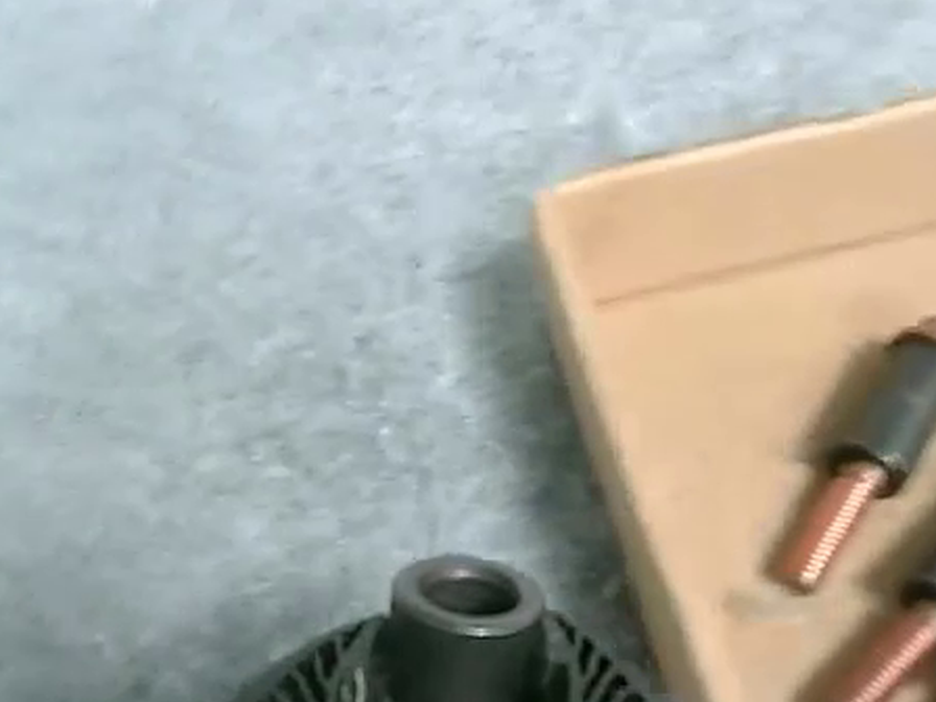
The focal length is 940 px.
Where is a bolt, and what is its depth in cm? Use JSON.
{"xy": [874, 454], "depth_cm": 19.8}
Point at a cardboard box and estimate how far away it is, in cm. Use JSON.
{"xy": [730, 276], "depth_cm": 24.7}
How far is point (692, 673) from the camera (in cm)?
15.4
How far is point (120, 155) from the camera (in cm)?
29.9
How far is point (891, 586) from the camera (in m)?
0.20
